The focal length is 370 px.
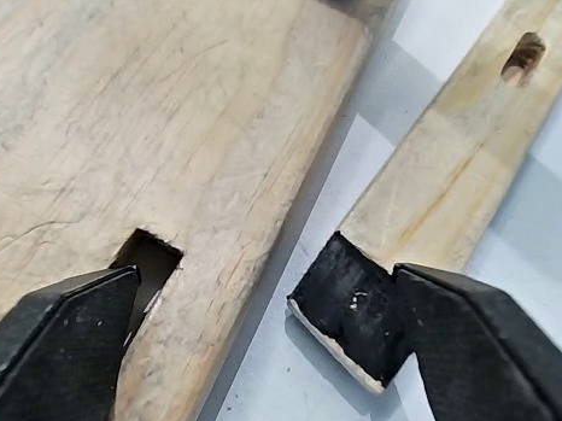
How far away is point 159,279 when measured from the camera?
9.8 cm

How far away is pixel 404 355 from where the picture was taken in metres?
0.098

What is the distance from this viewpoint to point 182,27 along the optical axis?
0.134 metres

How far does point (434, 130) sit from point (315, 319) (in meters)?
0.077

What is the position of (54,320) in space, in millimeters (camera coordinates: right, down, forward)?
(-40, 19, 62)

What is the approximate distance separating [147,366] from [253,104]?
8.5 centimetres

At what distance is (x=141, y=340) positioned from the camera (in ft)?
0.282

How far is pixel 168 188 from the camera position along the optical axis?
10.8 cm

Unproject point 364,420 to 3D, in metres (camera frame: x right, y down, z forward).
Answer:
(0.024, 0.061, 0.101)

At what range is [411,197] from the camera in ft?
0.390

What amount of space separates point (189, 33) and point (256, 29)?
2.3 cm

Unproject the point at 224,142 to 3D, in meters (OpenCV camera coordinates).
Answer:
(-0.018, -0.021, 0.117)

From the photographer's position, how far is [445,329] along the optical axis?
0.073m

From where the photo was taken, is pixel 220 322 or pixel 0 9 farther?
pixel 0 9

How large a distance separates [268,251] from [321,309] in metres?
0.022

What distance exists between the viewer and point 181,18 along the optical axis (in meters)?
0.136

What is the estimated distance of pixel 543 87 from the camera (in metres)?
0.144

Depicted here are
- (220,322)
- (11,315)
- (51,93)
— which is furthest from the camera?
(51,93)

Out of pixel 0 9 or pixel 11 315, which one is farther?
pixel 0 9

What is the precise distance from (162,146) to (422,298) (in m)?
0.085

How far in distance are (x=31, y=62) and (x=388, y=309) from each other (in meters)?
0.135

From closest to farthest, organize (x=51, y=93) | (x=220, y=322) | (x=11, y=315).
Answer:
1. (x=11, y=315)
2. (x=220, y=322)
3. (x=51, y=93)

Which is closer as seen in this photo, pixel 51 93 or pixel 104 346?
pixel 104 346
